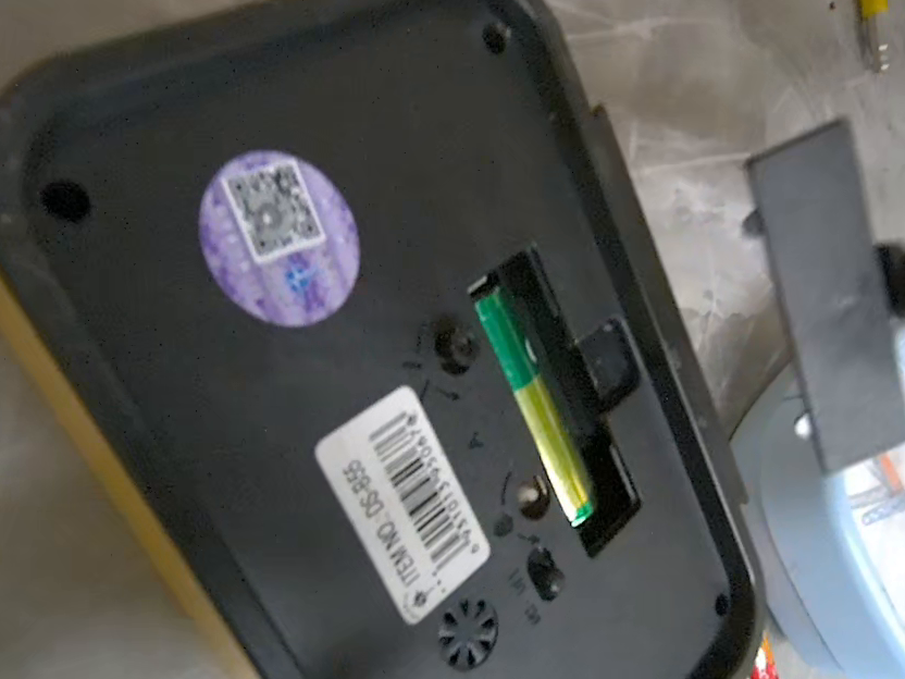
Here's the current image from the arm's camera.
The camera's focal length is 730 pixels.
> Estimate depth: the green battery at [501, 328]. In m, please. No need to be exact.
0.13
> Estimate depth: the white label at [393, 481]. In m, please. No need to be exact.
0.12
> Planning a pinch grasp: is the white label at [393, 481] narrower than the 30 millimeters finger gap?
yes
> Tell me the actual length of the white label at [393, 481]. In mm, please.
31
